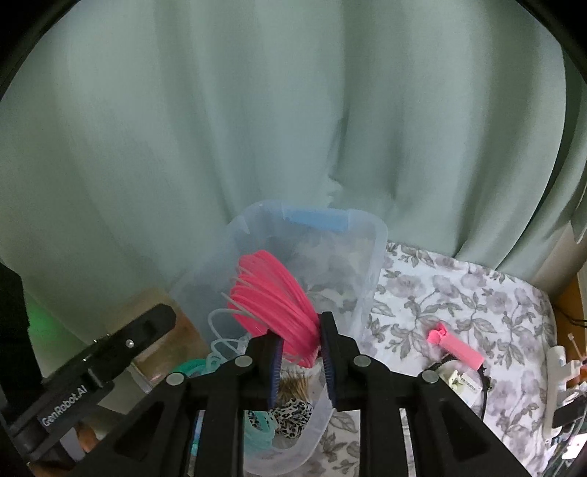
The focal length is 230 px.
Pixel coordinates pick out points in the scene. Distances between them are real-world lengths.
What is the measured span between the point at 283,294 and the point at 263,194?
322 millimetres

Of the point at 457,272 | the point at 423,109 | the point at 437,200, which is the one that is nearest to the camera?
the point at 423,109

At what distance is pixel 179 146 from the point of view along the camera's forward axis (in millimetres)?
219

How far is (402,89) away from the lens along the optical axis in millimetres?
209

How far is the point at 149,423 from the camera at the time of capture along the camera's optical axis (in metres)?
0.044

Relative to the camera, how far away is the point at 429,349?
11.30 inches

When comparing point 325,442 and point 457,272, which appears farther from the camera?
point 457,272

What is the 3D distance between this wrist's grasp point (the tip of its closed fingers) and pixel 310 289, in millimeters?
280

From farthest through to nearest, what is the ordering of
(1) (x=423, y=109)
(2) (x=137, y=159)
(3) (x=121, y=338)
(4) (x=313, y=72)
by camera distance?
(4) (x=313, y=72) → (1) (x=423, y=109) → (2) (x=137, y=159) → (3) (x=121, y=338)

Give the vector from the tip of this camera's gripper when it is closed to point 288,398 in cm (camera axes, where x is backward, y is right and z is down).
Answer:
(-11.8, -1.3, 14.3)

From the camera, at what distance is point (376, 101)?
0.808ft

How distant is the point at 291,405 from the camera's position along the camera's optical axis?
0.241 metres

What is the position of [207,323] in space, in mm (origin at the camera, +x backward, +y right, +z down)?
(-280, -123, 88)

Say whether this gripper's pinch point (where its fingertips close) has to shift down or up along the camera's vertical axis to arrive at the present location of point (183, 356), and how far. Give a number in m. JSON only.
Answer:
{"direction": "down", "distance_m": 0.043}

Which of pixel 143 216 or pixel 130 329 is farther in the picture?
pixel 143 216

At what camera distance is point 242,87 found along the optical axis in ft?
0.820

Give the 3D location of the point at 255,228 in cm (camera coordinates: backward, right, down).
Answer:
(-34.0, -6.5, -4.6)

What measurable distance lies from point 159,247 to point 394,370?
371mm

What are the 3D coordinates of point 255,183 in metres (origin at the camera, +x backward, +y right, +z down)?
(-0.378, -0.074, -0.131)

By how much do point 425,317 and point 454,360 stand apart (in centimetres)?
9.3

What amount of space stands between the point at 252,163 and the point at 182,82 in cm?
18.4

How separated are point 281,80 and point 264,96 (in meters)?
0.035

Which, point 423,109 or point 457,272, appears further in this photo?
point 457,272

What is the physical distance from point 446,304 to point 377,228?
223 mm

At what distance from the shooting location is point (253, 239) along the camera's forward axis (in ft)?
1.131

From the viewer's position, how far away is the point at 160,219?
0.805 ft

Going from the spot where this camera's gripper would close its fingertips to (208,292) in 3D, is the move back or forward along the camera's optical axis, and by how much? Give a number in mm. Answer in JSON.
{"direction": "forward", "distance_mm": 149}
